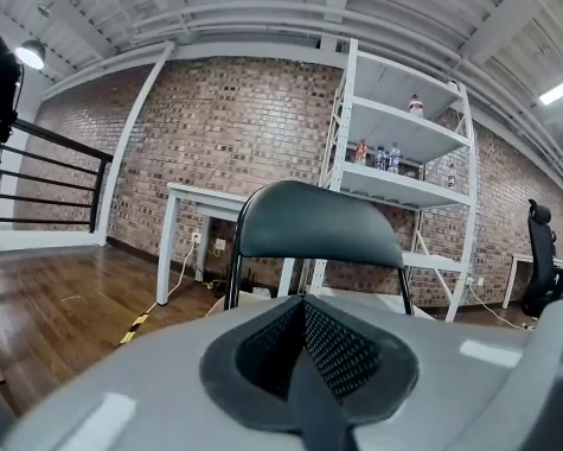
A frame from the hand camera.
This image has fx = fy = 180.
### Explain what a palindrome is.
A palindrome is a word or phrase that reads the same forwards and backwards, such as "level".

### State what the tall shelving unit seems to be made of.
It seems to be made of pale painted metal.

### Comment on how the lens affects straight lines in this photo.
Wide-angle distortion, making them curve

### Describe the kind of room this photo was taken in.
It is an indoor, industrial-looking room with brick walls, a dark wood-look floor and exposed ceiling beams.

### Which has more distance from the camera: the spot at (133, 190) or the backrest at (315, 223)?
the spot at (133, 190)

